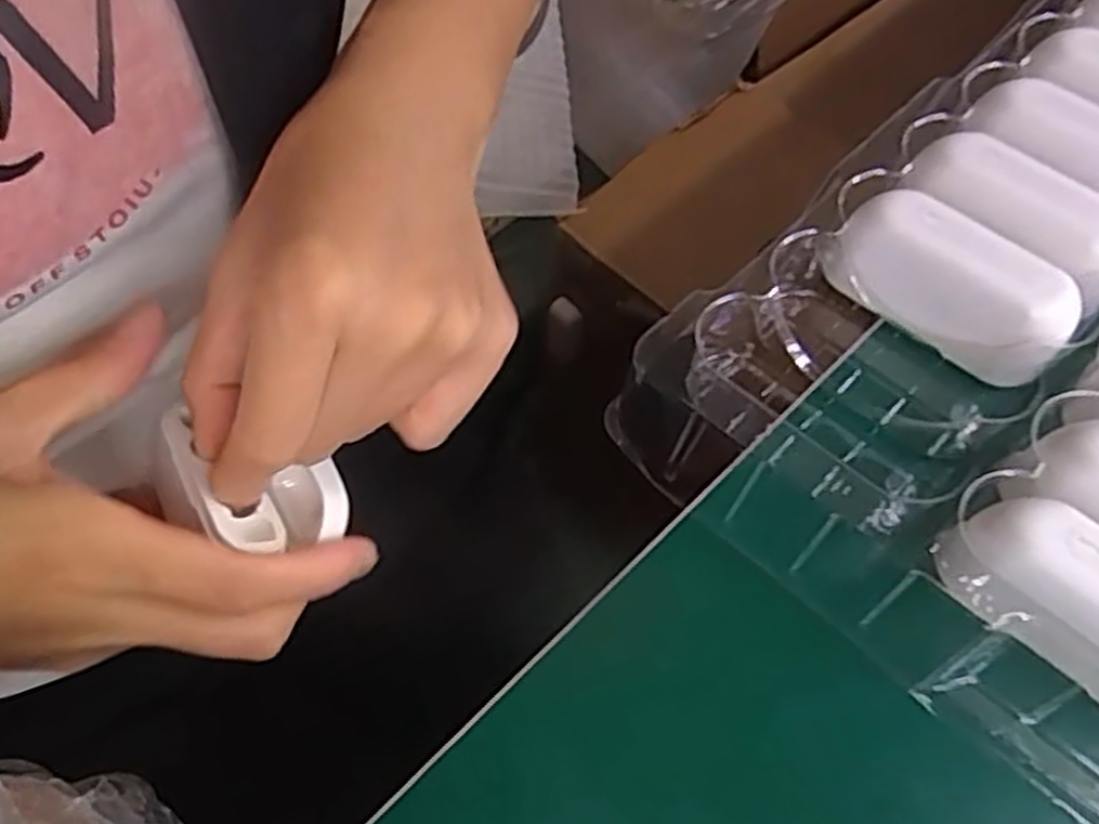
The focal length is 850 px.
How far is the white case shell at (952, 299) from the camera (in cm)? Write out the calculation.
Edges: (848, 217), (1063, 351)
Real span ≈ 6.9 cm
Span in the image = √((1063 − 848)² + (351 − 217)²) = 253 px
Depth = focal length × real span / span in the image = 850 × 6.9 / 253 = 23.2 cm
